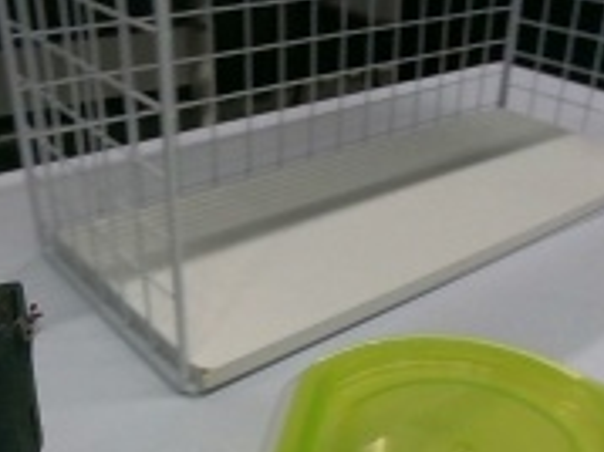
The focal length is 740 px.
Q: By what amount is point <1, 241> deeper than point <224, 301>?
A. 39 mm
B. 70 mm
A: B
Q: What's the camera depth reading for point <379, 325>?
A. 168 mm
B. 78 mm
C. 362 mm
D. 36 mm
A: C
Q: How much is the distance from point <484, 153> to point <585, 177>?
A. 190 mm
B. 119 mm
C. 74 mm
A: C
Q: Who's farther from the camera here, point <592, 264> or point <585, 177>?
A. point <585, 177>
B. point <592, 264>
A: A
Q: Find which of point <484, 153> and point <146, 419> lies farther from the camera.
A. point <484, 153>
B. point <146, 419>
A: A
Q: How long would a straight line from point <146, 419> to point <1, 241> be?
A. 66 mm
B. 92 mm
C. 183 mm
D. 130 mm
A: C
